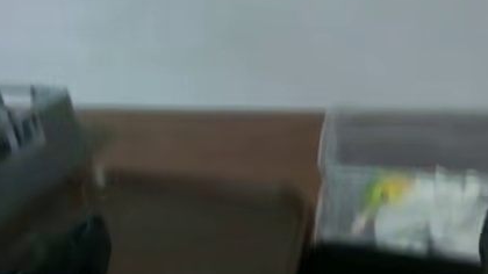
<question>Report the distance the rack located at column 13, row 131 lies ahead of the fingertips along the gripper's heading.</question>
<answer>0.294 metres</answer>
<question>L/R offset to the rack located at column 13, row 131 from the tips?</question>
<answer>left 0.308 metres</answer>
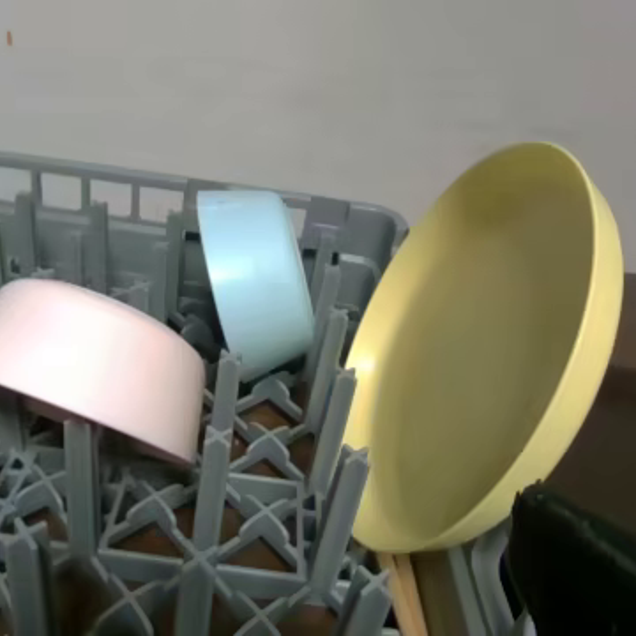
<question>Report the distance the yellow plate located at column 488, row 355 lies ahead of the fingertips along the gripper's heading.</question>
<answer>0.147 metres</answer>
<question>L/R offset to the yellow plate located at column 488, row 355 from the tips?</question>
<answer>right 0.107 metres</answer>
